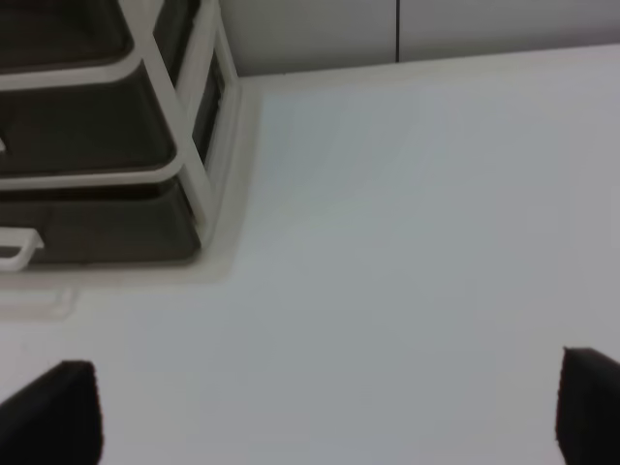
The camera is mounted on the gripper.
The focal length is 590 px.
left shift needed to align gripper with the bottom drawer seen at <108, 233>?
Yes
Distance the end effector must still advance to draw level with the bottom drawer seen at <108, 233>, in millimetres? Answer in a sentence.
Along where the gripper points, the separation between its tips and the bottom drawer seen at <108, 233> is 336 mm.
